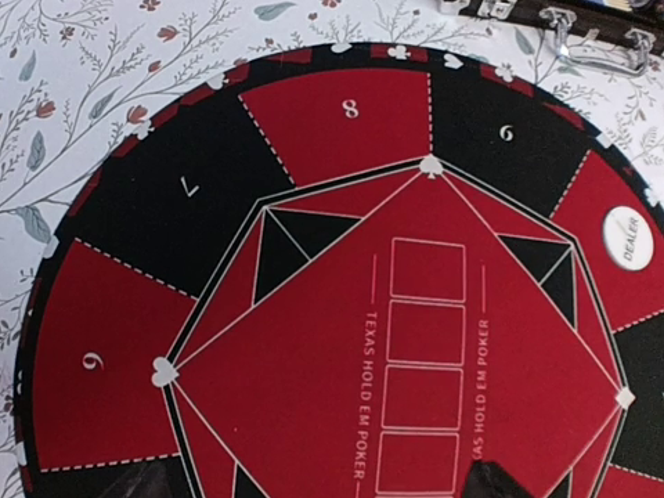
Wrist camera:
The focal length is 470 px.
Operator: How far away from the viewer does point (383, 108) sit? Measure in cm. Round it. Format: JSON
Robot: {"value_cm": 30}
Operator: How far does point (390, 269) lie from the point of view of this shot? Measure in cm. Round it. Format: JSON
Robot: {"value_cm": 27}
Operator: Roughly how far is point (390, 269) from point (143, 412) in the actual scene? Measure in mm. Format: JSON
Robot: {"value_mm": 162}
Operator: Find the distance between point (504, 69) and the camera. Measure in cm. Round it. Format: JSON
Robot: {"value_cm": 33}
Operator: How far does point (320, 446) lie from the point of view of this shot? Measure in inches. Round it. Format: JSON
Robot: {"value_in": 9}
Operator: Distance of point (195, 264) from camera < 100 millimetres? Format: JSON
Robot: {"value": false}
